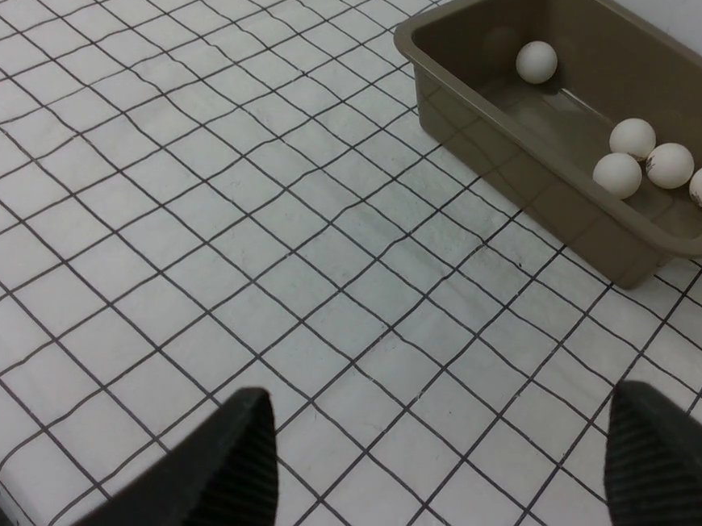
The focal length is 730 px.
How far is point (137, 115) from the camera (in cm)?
59.2
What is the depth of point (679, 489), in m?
0.091
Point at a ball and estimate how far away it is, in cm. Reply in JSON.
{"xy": [617, 169], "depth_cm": 62.8}
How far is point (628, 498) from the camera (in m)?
0.109
